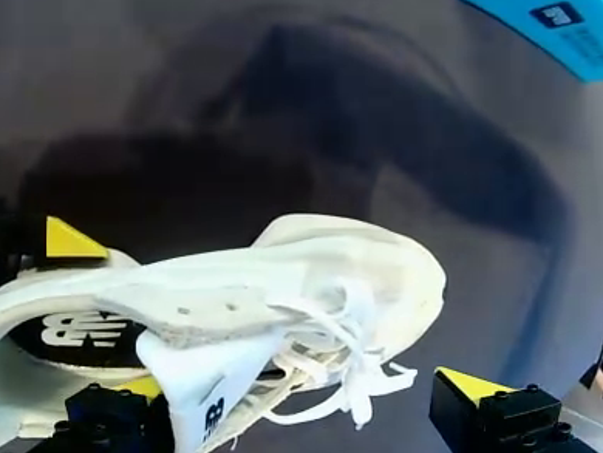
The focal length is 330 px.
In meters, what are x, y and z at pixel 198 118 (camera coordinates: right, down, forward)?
(-0.064, -0.068, 0.187)

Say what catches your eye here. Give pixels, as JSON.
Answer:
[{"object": "raised white tongue", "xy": [204, 393]}]

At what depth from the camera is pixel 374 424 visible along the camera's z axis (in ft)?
0.855

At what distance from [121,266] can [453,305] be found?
278 millimetres

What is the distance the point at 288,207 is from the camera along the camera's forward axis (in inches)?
8.39

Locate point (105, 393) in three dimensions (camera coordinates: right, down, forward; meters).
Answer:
(-0.058, 0.047, 0.072)

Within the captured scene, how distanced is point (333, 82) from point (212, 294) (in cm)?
17.1

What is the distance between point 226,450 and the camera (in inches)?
8.28

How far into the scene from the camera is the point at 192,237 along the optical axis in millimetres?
193

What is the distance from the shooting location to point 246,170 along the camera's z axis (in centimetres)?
20.1

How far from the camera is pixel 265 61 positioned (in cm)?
19.7

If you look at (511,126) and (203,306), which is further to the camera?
(511,126)

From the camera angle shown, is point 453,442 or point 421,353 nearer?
point 453,442

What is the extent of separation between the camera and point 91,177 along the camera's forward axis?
0.167 m

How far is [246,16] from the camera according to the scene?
189 millimetres

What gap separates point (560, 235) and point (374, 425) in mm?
362

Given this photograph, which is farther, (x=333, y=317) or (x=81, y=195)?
(x=81, y=195)

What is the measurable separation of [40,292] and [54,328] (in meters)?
0.046
